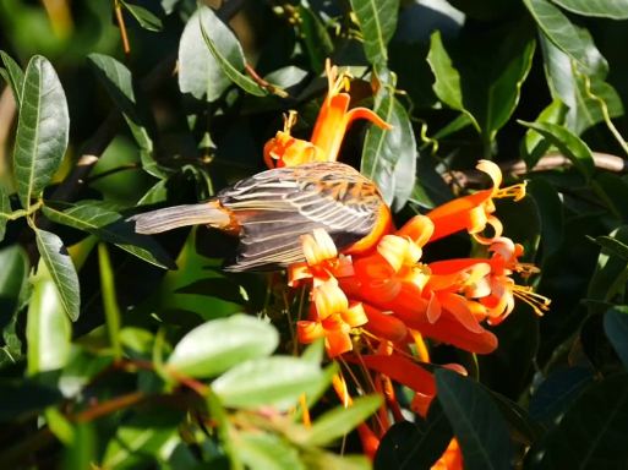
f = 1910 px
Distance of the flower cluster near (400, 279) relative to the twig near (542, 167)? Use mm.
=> 179 mm
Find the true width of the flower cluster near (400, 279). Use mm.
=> 96 mm
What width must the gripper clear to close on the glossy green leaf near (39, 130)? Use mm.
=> 20 mm
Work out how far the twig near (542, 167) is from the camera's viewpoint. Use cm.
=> 85.4 cm
